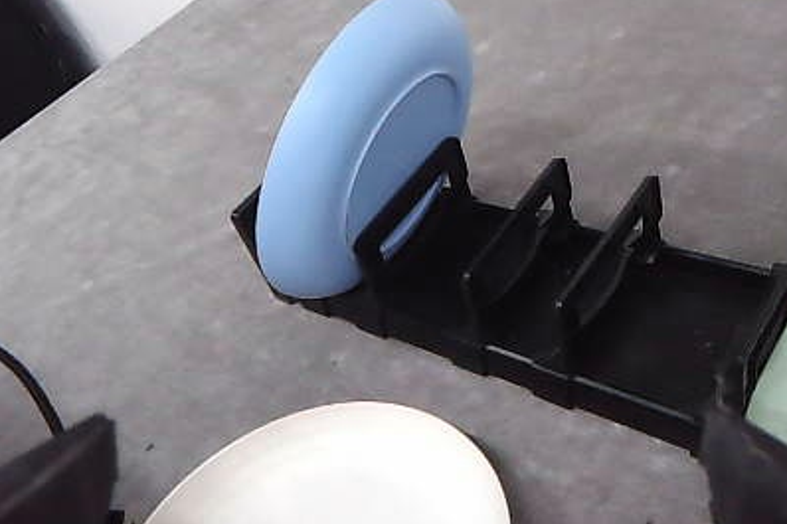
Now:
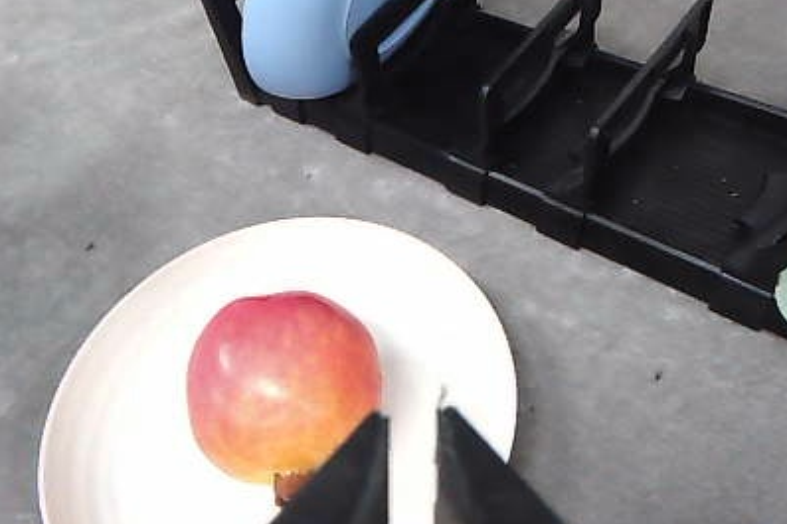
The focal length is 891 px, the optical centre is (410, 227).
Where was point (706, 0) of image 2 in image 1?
[652, 178]
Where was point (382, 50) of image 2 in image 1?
[385, 248]
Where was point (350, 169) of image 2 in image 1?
[370, 353]
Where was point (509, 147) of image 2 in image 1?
[507, 319]
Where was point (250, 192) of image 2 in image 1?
[284, 383]
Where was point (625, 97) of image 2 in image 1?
[584, 272]
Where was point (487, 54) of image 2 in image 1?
[484, 238]
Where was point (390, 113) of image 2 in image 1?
[401, 300]
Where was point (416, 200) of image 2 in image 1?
[428, 377]
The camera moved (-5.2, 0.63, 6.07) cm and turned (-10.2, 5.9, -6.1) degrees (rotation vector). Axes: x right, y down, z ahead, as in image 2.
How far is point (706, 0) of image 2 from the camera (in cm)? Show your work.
Match in image 1: (652, 178)
Lens distortion: small
Without the rotation = (652, 178) rotated by (10.2, -5.9, 6.1) degrees = (572, 40)
Parallax in x = 572 − 706 = -134 px
Pixels from centre = 572 − 410 = 162 px
Depth = (focal length × move right − pixels from centre × move ahead) ÷ parallax = (891 × (-5.2) − 162 × 6.07) ÷ (-134) = (-4633.2 − 983.34) ÷ (-134) = -5616.54 ÷ (-134) = 41.9 cm
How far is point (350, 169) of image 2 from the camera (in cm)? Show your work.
Match in image 1: (370, 353)
Lens distortion: small
Without the rotation = (370, 353) rotated by (10.2, -5.9, 6.1) degrees = (273, 184)
Parallax in x = 273 − 350 = -77 px
Pixels from centre = 273 − 410 = -137 px
Depth = (focal length × move right − pixels from centre × move ahead) ÷ parallax = (891 × (-5.2) − (-137) × 6.07) ÷ (-77) = (-4633.2 − (-831.59)) ÷ (-77) = -3801.61 ÷ (-77) = 49.4 cm
